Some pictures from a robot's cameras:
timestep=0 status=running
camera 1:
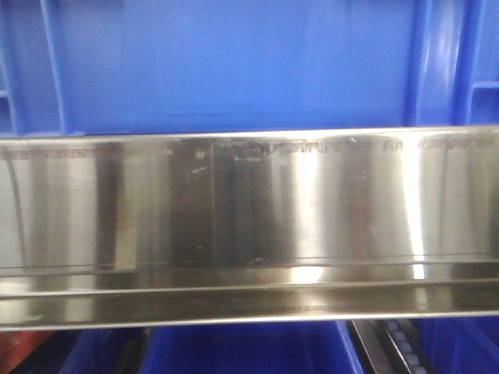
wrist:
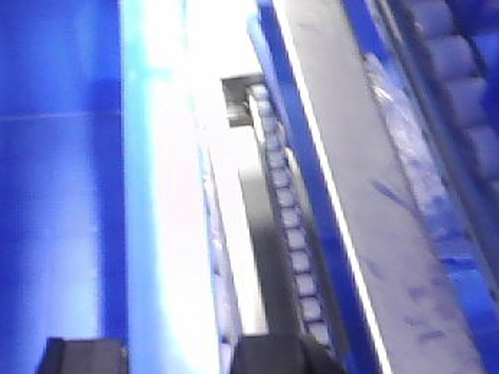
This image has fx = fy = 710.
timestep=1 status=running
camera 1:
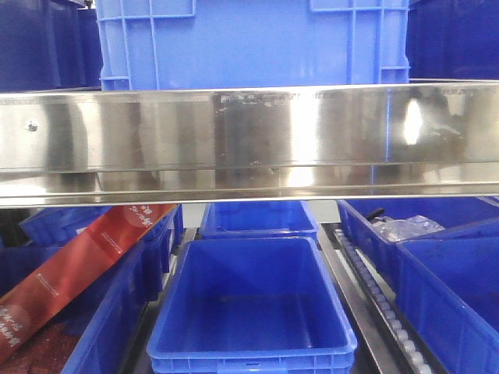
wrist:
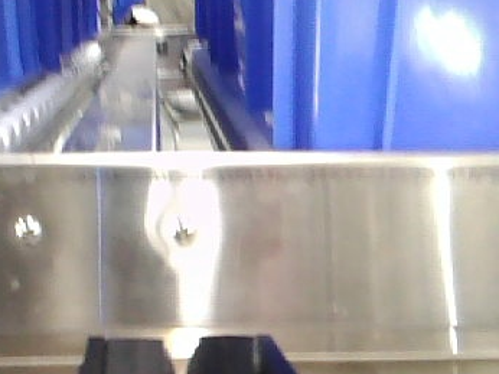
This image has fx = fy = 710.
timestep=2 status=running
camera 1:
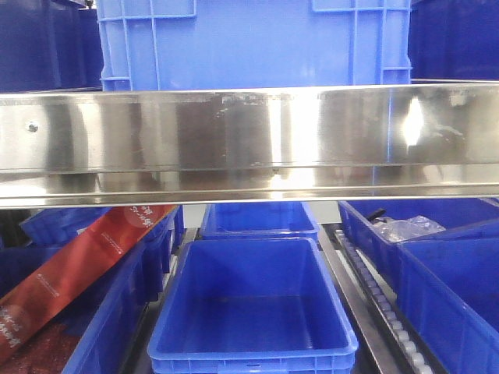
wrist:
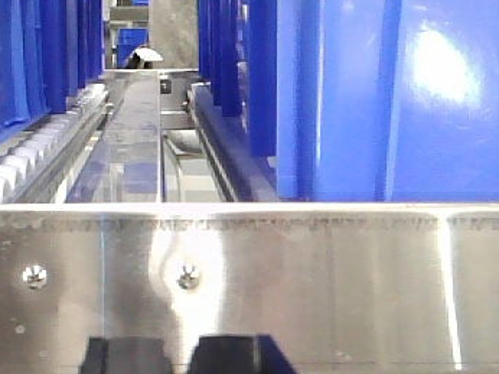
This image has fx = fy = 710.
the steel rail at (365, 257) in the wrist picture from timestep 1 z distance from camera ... 270 millimetres
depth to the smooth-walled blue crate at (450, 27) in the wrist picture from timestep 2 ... 280 millimetres
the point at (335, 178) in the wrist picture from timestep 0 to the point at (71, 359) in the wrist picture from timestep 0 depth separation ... 230 millimetres
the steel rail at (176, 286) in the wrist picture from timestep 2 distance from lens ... 265 millimetres
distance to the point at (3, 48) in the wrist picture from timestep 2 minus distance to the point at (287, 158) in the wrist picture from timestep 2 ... 202 millimetres
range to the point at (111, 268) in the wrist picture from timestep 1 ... 257 millimetres
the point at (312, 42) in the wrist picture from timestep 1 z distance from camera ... 277 millimetres
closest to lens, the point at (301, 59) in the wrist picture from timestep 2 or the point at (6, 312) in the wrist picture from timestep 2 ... the point at (6, 312) in the wrist picture from timestep 2
